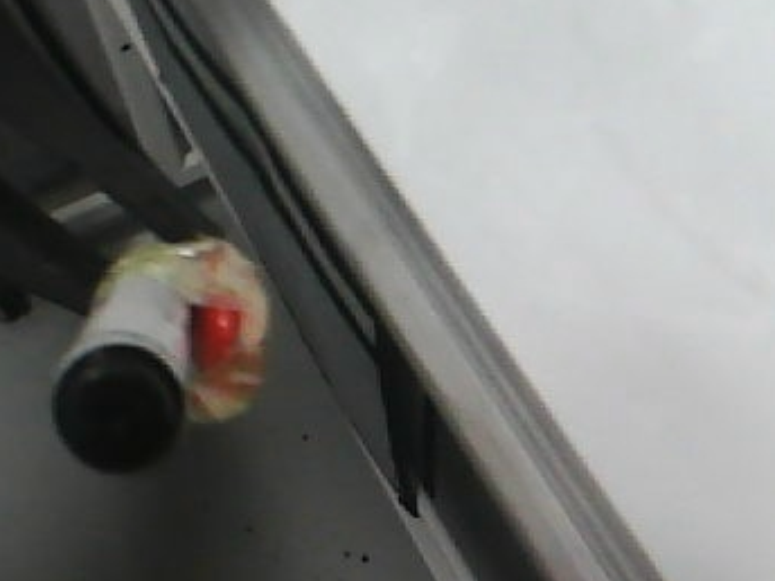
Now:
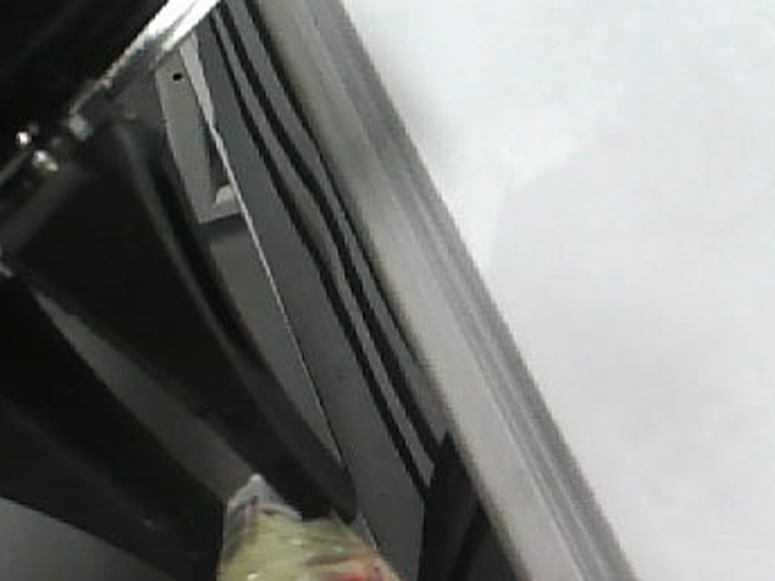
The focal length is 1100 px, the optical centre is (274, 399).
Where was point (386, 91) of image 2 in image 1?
out of view
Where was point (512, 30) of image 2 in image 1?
out of view
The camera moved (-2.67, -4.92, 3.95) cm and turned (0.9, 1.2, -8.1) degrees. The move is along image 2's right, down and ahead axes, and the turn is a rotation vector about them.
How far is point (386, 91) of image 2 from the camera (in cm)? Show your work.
In image 1: out of view, so can't triangulate
Depth by eye ≈ 25.2 cm
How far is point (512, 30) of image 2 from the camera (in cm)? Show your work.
In image 1: out of view, so can't triangulate
Depth by eye ≈ 22.6 cm
